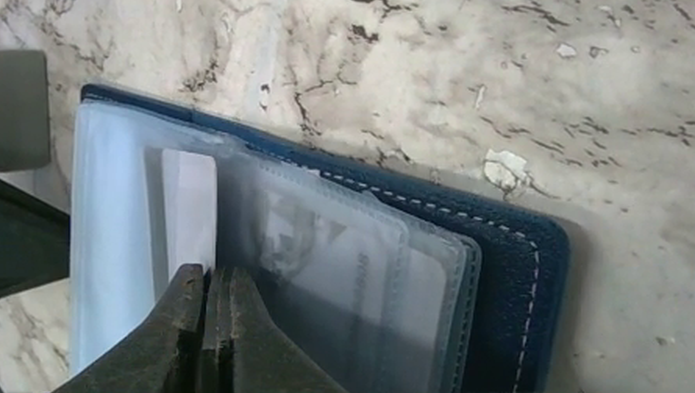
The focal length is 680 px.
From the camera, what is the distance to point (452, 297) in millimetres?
119

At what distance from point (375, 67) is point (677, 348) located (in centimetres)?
6.8

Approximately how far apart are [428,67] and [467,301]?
4.1cm

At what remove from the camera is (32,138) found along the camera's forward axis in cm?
23.1

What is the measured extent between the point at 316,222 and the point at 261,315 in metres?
0.035

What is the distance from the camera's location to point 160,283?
0.182 metres

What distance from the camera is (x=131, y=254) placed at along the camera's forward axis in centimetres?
19.0

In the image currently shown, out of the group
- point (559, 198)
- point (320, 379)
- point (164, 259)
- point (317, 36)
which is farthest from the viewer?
point (164, 259)

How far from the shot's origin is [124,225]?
0.190 metres

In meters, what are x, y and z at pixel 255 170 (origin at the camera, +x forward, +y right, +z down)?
(0.152, -0.021, -0.006)

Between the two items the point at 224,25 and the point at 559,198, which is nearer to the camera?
the point at 559,198

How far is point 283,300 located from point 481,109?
6.1 centimetres

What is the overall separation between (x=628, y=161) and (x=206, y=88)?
0.102 metres

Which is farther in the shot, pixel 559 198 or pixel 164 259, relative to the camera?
pixel 164 259

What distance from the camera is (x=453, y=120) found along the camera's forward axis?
0.122 m

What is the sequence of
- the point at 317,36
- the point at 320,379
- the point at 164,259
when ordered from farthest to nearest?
the point at 164,259 > the point at 317,36 > the point at 320,379

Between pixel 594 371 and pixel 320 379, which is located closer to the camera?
pixel 320 379

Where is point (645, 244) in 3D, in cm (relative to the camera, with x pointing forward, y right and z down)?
(10.4, 4.2, 0.7)

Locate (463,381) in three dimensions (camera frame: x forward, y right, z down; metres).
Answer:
(0.124, 0.020, 0.033)

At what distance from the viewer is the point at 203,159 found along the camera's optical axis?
0.525ft

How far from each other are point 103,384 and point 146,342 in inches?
0.64

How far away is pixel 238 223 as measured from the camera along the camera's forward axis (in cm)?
15.8

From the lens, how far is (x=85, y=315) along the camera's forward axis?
0.207 meters
